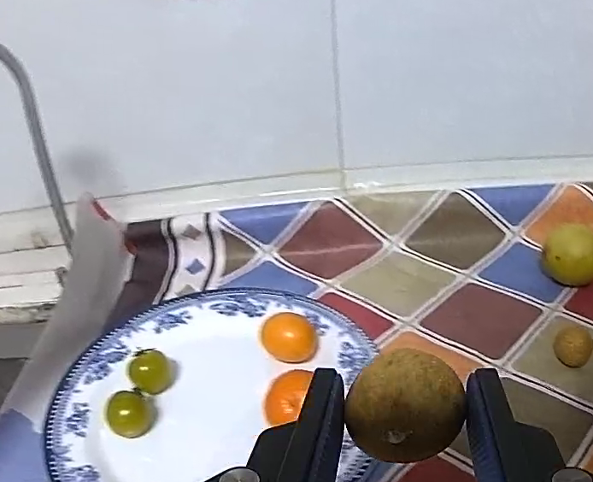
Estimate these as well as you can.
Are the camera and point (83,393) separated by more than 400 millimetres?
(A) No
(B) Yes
(A)
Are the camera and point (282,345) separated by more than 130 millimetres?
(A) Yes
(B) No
(A)
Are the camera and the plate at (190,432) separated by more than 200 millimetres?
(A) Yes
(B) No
(A)
